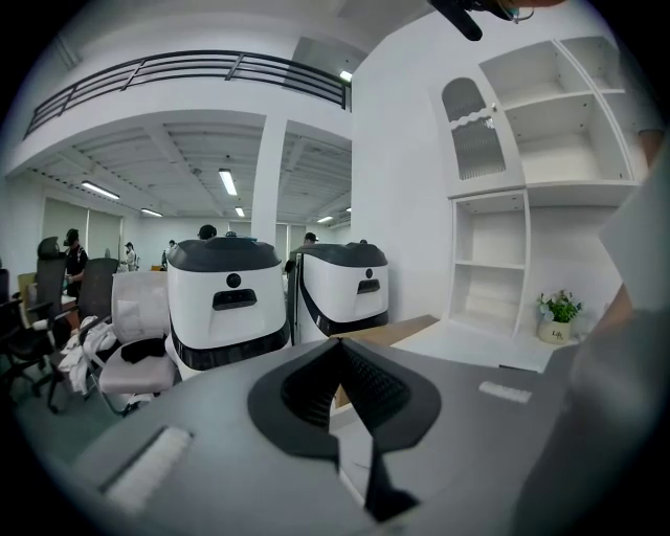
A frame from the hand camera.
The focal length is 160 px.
**Question:** The point at <296, 200> or the point at <485, 244>, which one's closer?
**Answer:** the point at <485, 244>

**Question:** Can you tell how far the point at <347, 211> is from the camera?
**Answer:** 4.56 meters

**Question:** Is the point at <227, 161> at a shallower depth than the point at <210, 362>? Yes or no?
**Answer:** no

**Question:** How far back from the lens is the point at <436, 201>?
**Answer:** 0.79 meters

**Question:** distance from camera to the point at <343, 164>?
**Answer:** 2.41 meters

**Question:** Give the 3D distance separating the point at <227, 161> and the point at <210, 362>.
**Answer:** 2.90 meters

